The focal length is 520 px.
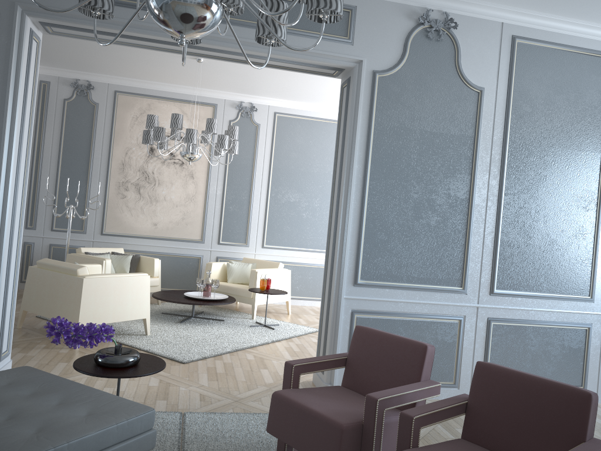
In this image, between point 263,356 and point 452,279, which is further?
point 263,356

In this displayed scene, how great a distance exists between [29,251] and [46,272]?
7.93 ft

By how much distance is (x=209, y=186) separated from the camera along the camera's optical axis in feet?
22.5

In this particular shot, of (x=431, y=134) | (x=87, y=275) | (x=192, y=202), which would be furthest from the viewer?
(x=192, y=202)

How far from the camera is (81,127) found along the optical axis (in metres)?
6.53

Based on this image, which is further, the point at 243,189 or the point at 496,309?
the point at 243,189

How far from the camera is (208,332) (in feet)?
16.1

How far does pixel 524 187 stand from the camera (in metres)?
3.71

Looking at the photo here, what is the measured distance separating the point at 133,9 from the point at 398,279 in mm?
2410

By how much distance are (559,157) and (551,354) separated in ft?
4.67

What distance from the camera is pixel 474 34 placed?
362 cm

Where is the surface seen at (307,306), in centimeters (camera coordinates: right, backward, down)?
(9, -706, 123)

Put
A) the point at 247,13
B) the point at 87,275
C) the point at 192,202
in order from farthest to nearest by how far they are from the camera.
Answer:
the point at 192,202 > the point at 87,275 > the point at 247,13

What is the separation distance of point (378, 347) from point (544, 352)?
1866mm

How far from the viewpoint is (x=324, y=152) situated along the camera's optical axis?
7.16 m

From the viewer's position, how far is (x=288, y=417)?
2234mm

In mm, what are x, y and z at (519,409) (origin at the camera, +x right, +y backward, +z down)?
(825, -1963, 728)

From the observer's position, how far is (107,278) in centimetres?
424

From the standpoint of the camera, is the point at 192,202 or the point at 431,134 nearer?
the point at 431,134

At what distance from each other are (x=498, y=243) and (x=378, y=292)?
94cm

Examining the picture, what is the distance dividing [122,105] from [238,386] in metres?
4.45

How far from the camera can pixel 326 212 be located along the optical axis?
7175 mm

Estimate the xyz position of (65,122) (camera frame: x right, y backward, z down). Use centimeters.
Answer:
(-293, -650, -117)
